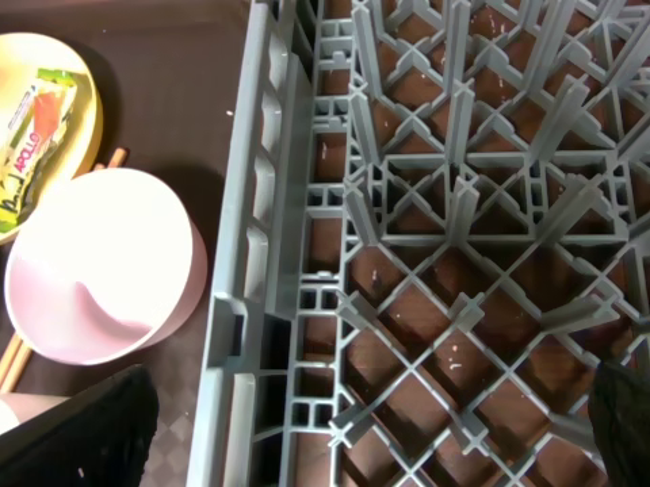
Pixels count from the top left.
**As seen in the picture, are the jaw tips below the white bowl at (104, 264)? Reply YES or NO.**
YES.

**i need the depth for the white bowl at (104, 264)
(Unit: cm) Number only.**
30

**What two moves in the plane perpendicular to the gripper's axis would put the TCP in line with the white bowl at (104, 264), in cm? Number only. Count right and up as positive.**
(-18, -7)

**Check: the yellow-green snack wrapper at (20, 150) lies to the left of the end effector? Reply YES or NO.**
YES.

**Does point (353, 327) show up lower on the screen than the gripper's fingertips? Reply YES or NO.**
NO.

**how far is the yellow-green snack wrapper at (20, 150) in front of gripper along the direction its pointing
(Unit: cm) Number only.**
25

